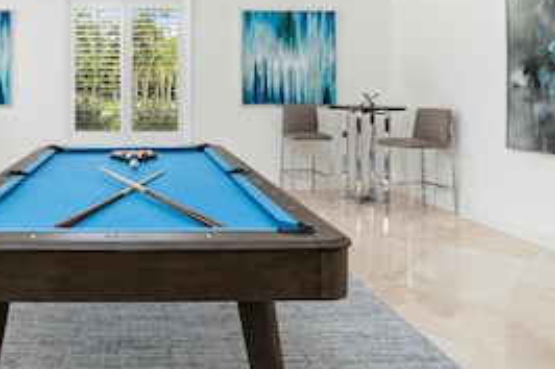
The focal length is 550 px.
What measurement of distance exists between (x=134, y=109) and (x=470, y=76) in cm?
324

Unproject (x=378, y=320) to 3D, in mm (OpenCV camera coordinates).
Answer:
(437, 625, 3069)

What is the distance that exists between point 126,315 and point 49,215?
3.33ft

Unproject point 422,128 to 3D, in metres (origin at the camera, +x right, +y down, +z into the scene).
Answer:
(1.26, -0.56, 5.58)

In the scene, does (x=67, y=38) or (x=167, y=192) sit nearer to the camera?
(x=167, y=192)

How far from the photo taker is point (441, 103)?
18.8 feet

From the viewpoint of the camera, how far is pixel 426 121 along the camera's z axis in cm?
554

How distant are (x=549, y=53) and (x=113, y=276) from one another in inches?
152

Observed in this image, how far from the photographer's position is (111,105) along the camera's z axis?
5832 mm

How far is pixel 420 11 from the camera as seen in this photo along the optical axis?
5.90 meters

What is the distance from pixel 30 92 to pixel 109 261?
184 inches

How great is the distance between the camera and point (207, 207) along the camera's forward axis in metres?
2.18

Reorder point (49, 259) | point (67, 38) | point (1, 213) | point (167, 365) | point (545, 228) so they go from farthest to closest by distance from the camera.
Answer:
point (67, 38) > point (545, 228) > point (167, 365) > point (1, 213) > point (49, 259)

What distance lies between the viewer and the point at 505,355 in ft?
9.38

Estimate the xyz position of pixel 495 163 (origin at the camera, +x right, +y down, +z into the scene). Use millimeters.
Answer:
(1678, -229, 5133)

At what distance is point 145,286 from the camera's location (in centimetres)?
158

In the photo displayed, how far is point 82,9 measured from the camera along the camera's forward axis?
5.55 m

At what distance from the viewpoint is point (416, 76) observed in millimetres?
6086

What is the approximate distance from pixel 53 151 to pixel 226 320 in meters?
1.58

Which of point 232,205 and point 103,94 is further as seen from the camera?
point 103,94

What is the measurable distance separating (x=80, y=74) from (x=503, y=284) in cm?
421

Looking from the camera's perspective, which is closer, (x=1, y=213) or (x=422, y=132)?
(x=1, y=213)

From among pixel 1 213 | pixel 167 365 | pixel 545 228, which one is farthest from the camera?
pixel 545 228
